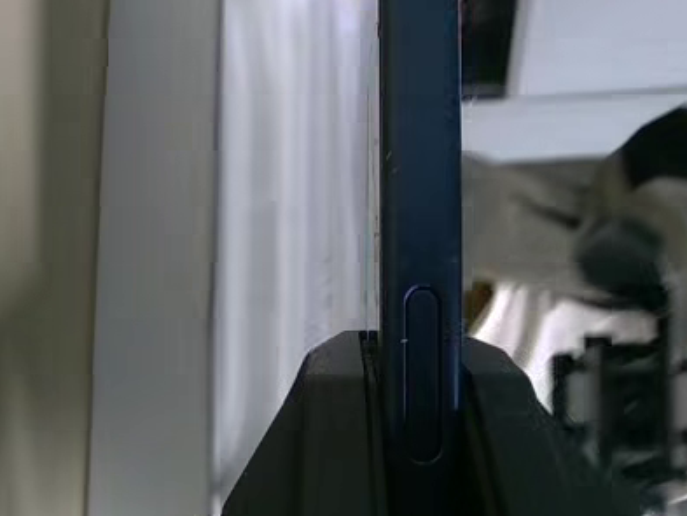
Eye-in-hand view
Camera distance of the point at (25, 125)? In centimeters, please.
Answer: 10.1 cm
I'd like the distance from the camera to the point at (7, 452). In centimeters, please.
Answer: 9.4 cm
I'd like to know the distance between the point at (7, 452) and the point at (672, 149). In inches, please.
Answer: 32.0 in
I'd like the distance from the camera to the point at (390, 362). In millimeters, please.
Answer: 71 mm
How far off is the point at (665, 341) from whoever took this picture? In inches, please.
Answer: 10.6 in
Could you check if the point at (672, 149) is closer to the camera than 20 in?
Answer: No
